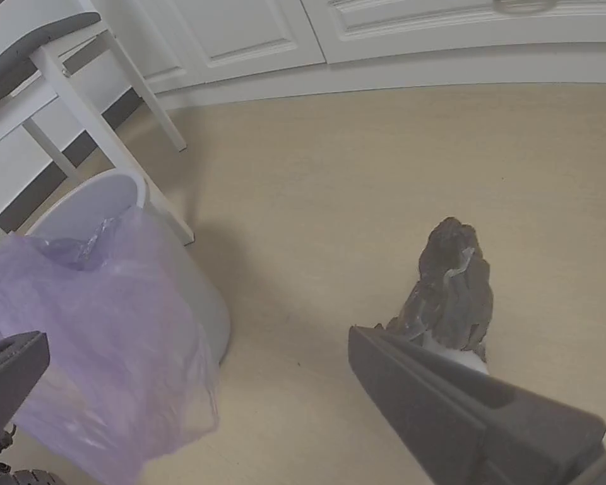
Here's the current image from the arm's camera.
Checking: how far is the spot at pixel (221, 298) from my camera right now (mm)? 456 millimeters
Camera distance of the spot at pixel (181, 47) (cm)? 77 centimeters
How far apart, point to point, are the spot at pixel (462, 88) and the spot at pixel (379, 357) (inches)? 26 inches
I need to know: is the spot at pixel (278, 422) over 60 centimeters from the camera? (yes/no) no
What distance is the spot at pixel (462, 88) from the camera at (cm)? 59 centimeters
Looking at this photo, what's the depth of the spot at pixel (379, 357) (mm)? 94 millimeters
